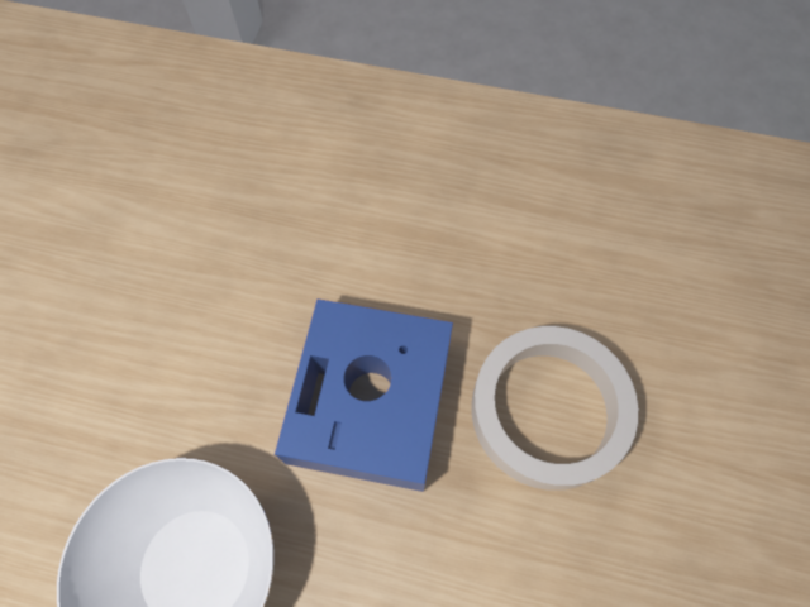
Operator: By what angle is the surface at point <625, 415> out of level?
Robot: approx. 0°
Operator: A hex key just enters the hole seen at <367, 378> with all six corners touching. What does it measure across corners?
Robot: approx. 2.9 centimetres
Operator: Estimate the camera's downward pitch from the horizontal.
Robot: approx. 66°
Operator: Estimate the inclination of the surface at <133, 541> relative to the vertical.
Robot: approx. 37°
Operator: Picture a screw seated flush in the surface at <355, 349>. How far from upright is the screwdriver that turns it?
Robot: approx. 1°
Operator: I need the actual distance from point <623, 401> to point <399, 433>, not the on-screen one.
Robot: approx. 14.0 centimetres
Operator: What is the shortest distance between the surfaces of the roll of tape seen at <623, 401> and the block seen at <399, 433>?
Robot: approx. 2.1 centimetres
